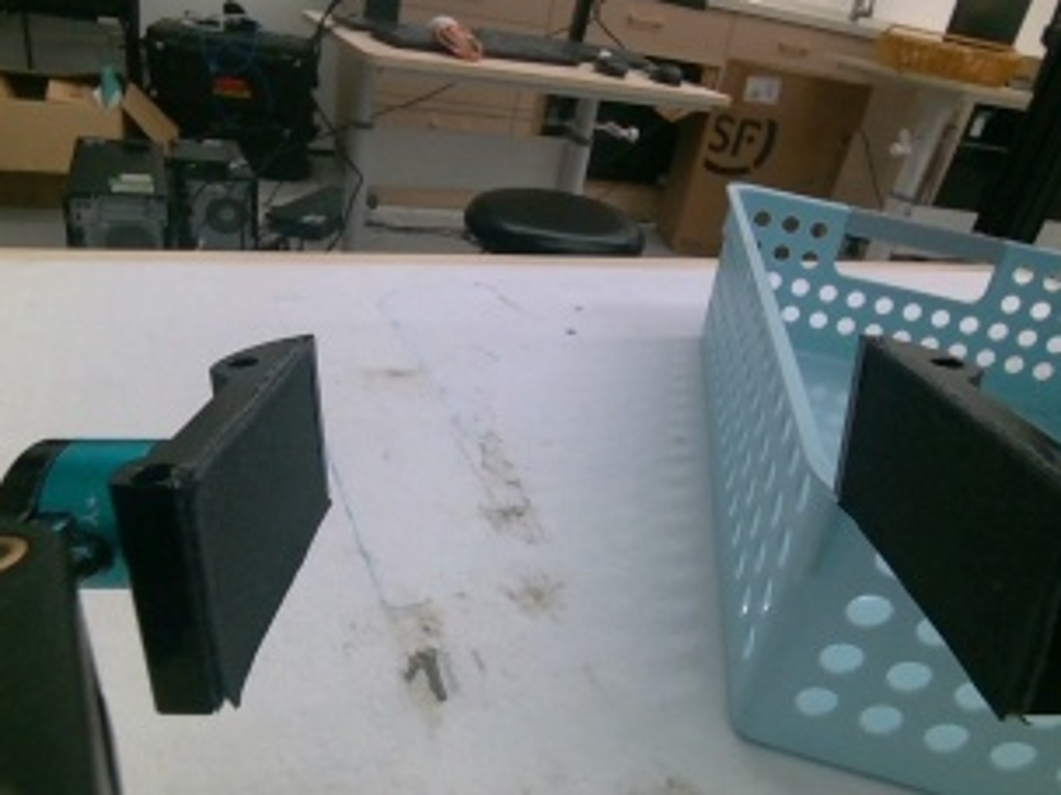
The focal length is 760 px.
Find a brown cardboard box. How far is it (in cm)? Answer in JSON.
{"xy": [769, 141], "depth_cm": 259.5}
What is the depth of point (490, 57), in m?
1.514
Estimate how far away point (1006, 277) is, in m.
0.391
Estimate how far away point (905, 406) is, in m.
0.093
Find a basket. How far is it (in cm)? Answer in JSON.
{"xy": [919, 54], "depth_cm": 209.0}
